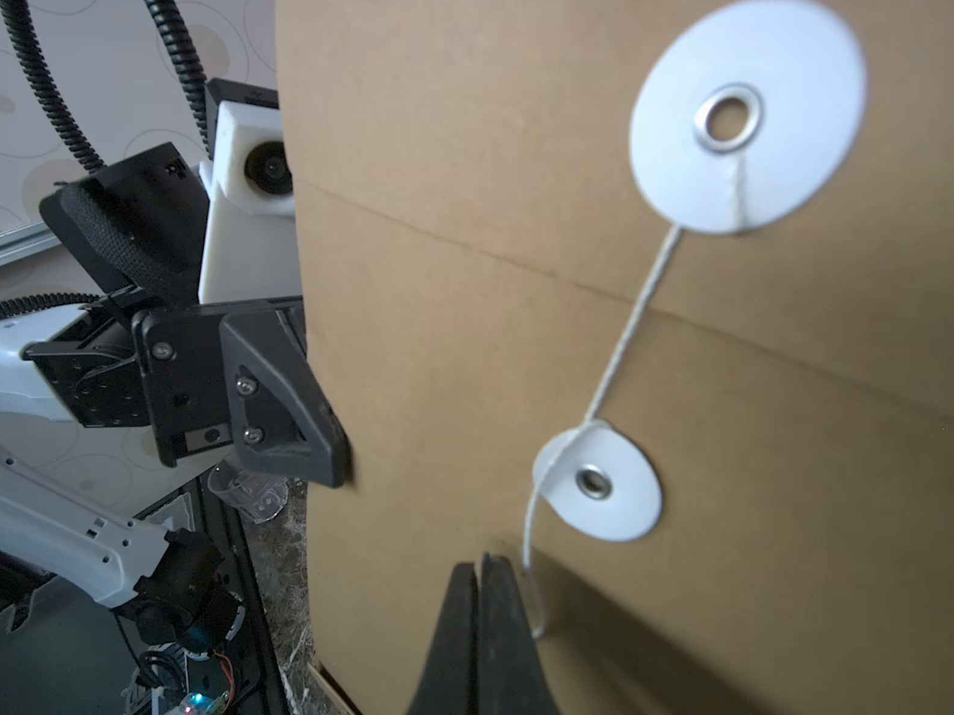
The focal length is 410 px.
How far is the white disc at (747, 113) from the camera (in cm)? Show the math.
Real span ≈ 2.6 cm
Edge pixels: (675, 41), (821, 186)
Span in the image = √((821 − 675)² + (186 − 41)²) = 206 px
Depth = focal length × real span / span in the image = 410 × 2.6 / 206 = 5.2 cm
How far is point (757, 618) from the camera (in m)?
0.071
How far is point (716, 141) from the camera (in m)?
0.055
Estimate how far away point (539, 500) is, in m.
0.093
